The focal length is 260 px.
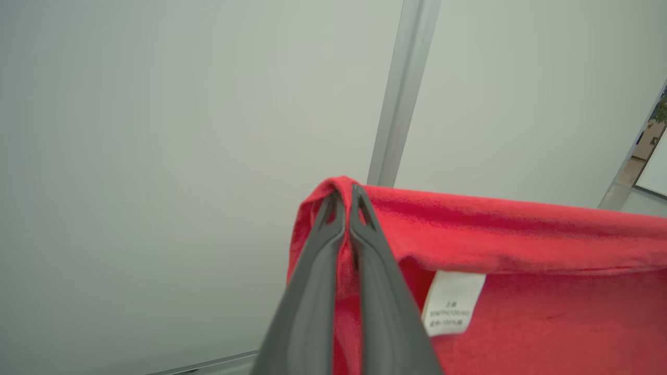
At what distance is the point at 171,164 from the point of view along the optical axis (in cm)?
35.7

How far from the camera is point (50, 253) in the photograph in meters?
0.341

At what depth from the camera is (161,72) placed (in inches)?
12.13

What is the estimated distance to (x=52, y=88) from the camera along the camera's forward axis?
0.900ft

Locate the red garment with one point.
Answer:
(546,317)

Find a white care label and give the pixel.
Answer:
[453,302]

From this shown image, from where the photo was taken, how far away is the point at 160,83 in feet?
1.025

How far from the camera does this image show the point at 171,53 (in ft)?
0.995

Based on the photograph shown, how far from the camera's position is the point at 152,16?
28.3 centimetres

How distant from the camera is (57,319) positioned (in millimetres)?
378
